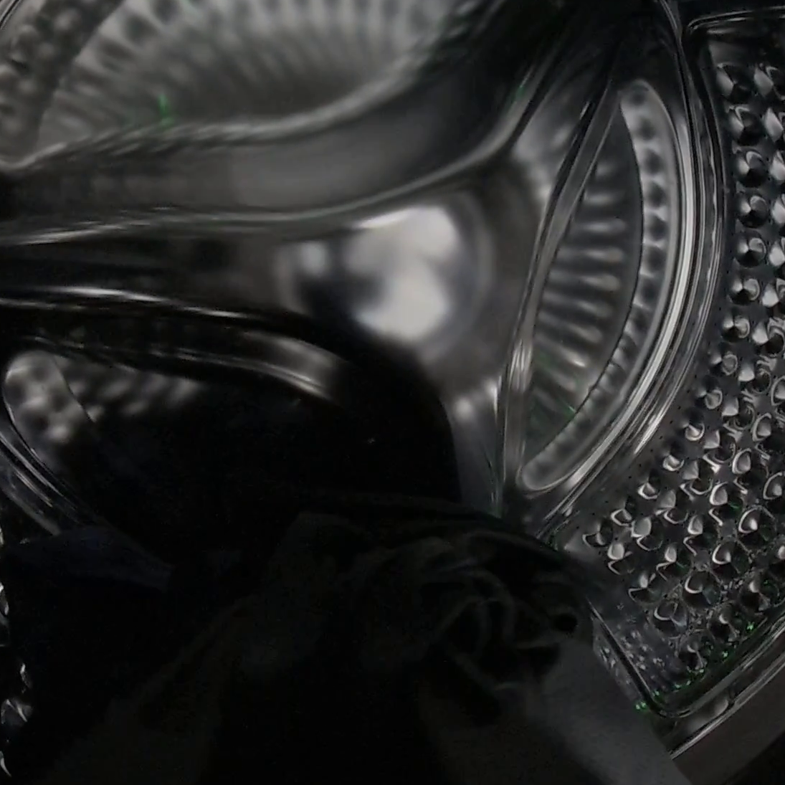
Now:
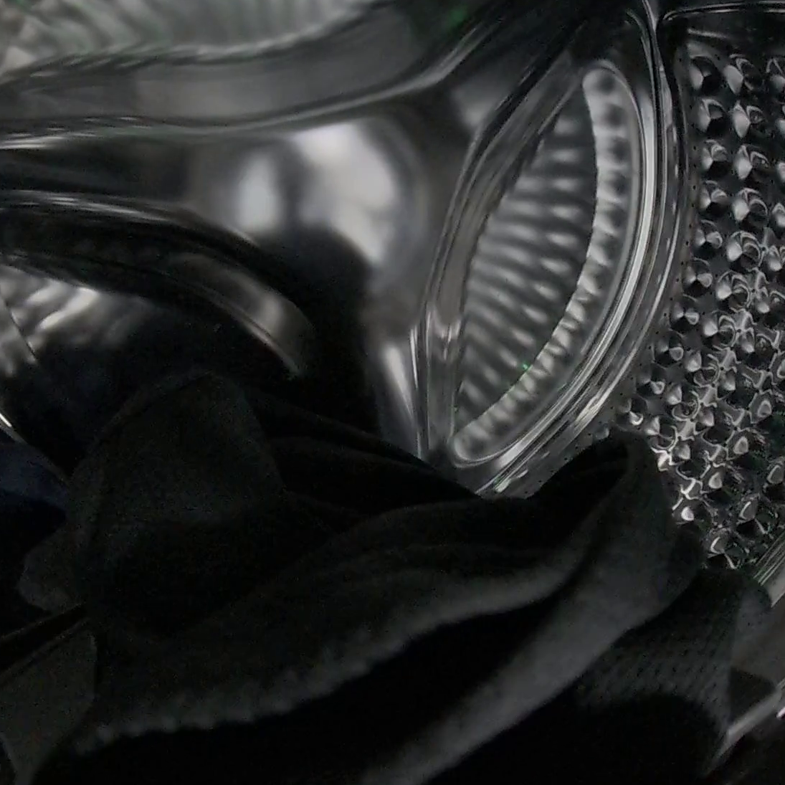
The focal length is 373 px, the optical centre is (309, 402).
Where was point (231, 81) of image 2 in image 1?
[287, 158]
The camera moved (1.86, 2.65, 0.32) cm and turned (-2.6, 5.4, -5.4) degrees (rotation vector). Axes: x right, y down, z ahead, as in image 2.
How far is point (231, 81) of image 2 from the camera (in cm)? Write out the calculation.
In image 1: (287, 158)
Lens distortion: too large to triangulate
Depth by eye ≈ 11.1 cm
